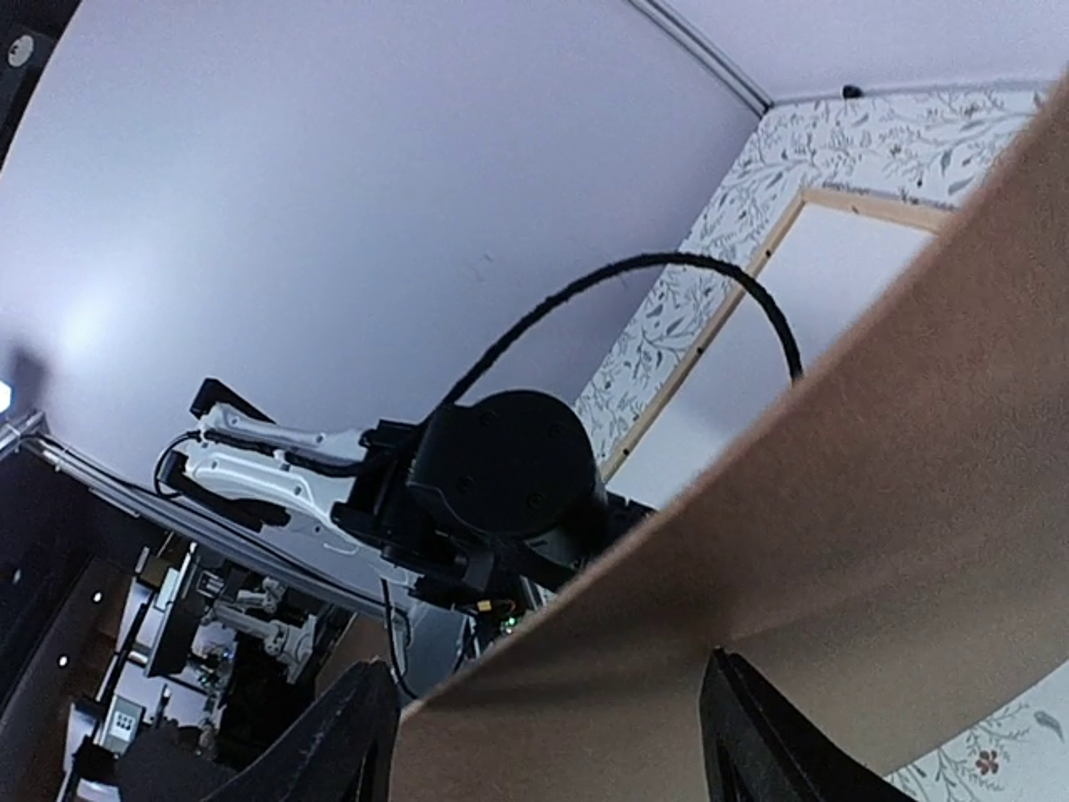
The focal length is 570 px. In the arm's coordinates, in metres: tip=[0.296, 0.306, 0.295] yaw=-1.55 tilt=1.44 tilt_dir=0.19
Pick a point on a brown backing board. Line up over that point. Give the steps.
Brown backing board: pixel (871, 543)
Going straight down, the gripper lands at: (976, 749)
Error right in the image ≈ 0.054 m (measured in the arm's xy plane; from this camera angle, the point appears left of the landing spot)
Error up in the image ≈ 0.011 m
Image right, in the arm's axes = (cos(yaw), sin(yaw)) = (cos(-1.55), sin(-1.55)) = (0.021, -1.000)
Image up, in the arm's axes = (-sin(yaw), cos(yaw)) = (1.000, 0.021)
Move = error right × image right + error up × image up = 0.054 × (0.021, -1.000) + 0.011 × (1.000, 0.021) = (0.012, -0.054) m
Target = tip + move = (0.296, 0.306) + (0.012, -0.054) = (0.308, 0.252) m
Length of the move = √(0.012² + (-0.054)²) = 0.055 m
Lined up to begin with (within 0.02 m)? 0.055 ≥ 0.02, so no
